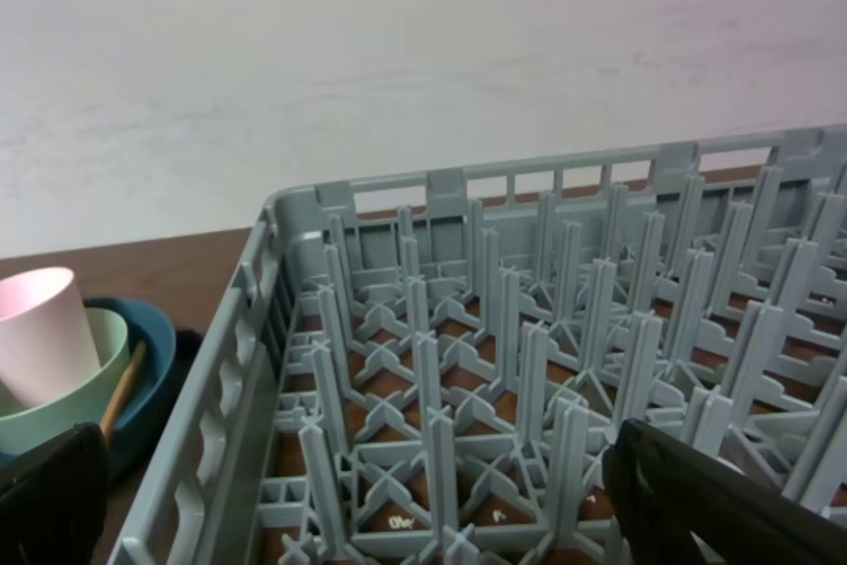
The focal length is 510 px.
[request] Sideways adjustment for the cup at <21, 322>? (Unit: centimeters)
[reply] 20.5 to the left
[request] fingertips to the cup at <21, 322>, forward component along the gripper's pointing direction only? (Unit: centimeters)
[reply] 20.0
